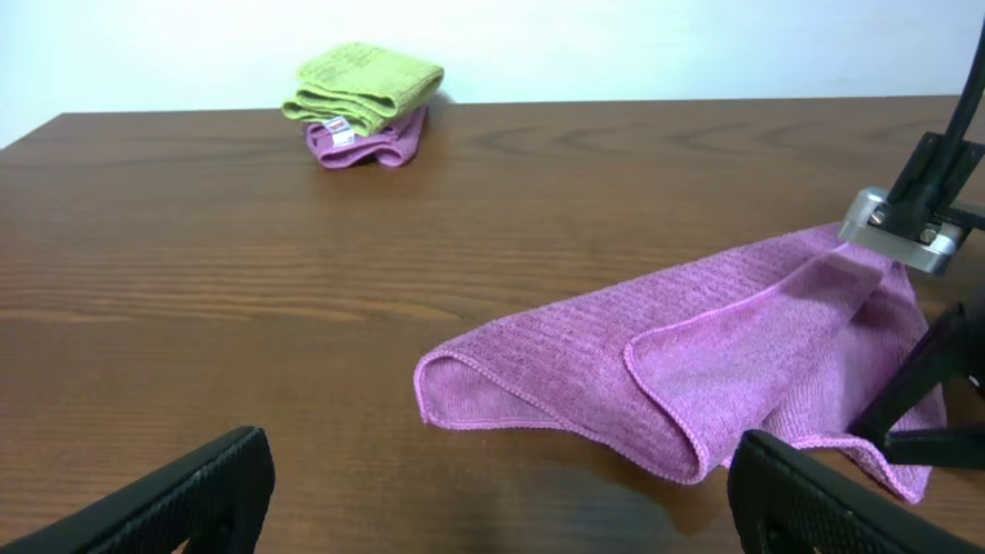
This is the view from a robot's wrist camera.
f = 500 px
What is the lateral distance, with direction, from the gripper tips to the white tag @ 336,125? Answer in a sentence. Measured sideways from the fingers, the position of the white tag @ 336,125 is 14.8 cm left.
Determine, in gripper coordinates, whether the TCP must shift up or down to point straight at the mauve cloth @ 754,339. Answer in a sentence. In the tool frame, the vertical direction toward the mauve cloth @ 754,339 is down.
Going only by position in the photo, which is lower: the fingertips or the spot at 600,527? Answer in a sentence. In the photo, the spot at 600,527 appears lower than the fingertips.
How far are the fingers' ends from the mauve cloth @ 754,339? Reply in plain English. Straight-line range from the fingertips to the mauve cloth @ 754,339: 24.2 cm.
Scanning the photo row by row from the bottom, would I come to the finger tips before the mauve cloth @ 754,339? Yes.
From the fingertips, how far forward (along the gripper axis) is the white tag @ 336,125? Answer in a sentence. The gripper's remaining advance to be level with the white tag @ 336,125 is 40.2 cm.
